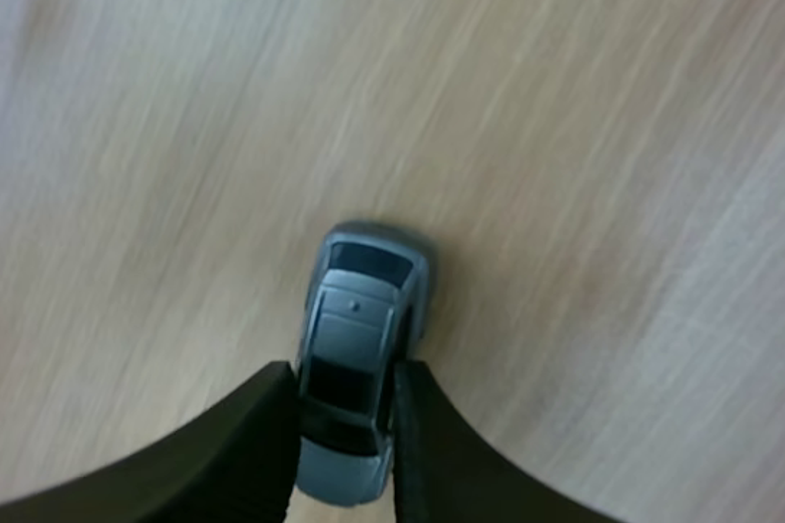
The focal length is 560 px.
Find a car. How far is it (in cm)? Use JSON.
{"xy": [372, 281], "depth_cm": 11.4}
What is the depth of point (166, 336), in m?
0.15
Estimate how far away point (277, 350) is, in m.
0.14
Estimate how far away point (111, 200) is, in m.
0.14
